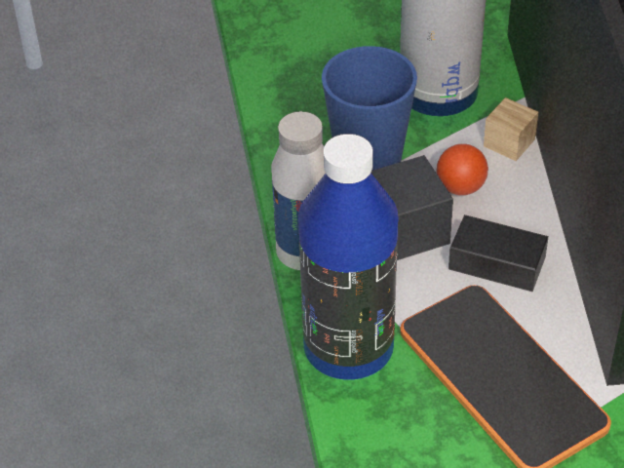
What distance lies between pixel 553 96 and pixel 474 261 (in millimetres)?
145

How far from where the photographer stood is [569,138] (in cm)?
104.8

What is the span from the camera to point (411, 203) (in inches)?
41.32

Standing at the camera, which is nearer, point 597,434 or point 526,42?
point 597,434

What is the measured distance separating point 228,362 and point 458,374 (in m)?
1.17

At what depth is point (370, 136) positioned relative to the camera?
3.549 ft

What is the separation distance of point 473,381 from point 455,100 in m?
0.28

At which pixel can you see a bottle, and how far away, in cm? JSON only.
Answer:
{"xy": [348, 264], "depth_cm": 91.8}

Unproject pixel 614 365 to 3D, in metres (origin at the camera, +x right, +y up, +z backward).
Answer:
(0.205, -0.089, -0.980)

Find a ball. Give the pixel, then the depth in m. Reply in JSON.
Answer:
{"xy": [462, 169], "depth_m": 1.095}

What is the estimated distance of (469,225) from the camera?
106.7cm

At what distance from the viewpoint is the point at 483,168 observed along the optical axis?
1101 mm

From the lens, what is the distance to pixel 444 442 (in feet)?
3.18

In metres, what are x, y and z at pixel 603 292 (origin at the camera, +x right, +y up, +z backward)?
(0.198, -0.040, -0.986)

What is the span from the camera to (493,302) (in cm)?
103.9

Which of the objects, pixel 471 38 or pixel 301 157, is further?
pixel 471 38

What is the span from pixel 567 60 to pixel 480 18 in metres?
0.12

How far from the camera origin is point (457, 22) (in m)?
1.12

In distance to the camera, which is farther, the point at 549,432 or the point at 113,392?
the point at 113,392
